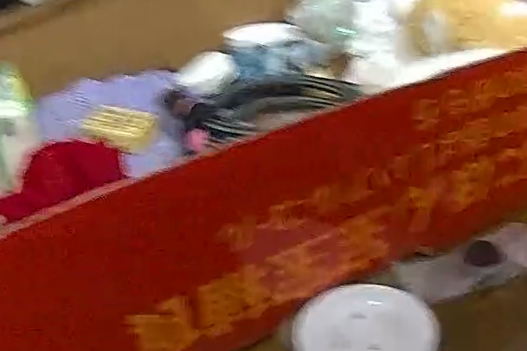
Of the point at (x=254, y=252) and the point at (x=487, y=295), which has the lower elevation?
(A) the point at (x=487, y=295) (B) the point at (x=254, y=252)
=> (A) the point at (x=487, y=295)
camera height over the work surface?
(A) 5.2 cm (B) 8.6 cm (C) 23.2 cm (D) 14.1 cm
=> (D) 14.1 cm
